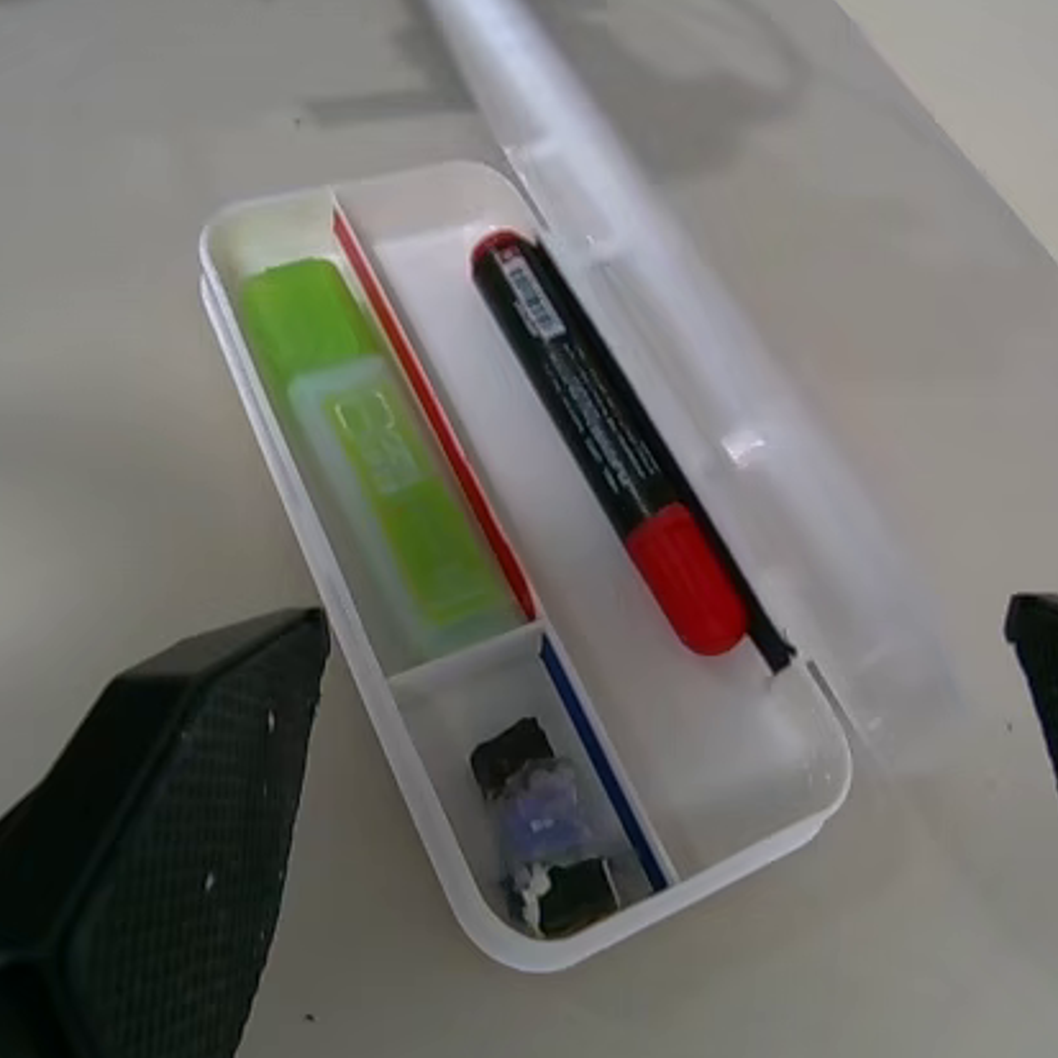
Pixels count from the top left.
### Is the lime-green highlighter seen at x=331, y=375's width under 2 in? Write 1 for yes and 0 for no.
1

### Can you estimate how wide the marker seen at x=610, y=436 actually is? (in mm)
20 mm.

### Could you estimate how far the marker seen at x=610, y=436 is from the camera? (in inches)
9.7 in.

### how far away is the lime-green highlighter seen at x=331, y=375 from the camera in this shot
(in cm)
24.0 cm.

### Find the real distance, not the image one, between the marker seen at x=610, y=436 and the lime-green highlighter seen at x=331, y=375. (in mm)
68 mm.

